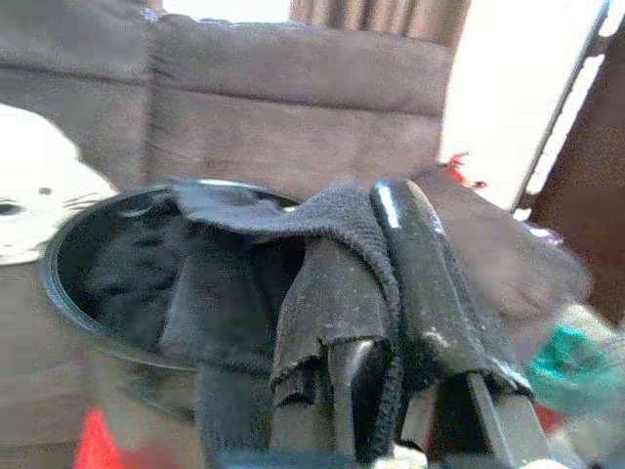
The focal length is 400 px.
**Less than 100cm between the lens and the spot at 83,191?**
Yep.

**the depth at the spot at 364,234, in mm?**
Approximately 67mm.

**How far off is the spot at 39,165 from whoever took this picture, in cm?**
Approximately 67.9cm.

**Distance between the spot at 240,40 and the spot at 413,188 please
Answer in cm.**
Approximately 109.1cm.

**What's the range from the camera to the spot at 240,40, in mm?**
Approximately 1035mm.

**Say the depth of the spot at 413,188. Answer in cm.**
Approximately 8.5cm.

